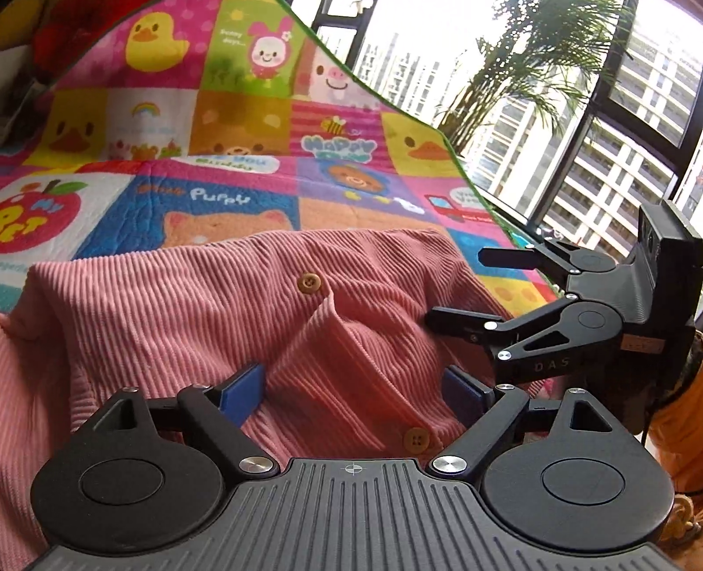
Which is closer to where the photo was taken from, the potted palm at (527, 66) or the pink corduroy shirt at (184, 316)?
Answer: The pink corduroy shirt.
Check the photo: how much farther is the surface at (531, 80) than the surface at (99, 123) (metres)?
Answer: About 0.958 m.
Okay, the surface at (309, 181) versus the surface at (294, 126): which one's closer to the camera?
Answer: The surface at (309, 181).
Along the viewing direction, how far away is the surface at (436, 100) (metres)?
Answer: About 2.215 m.
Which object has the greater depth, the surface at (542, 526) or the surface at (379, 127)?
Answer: The surface at (379, 127).
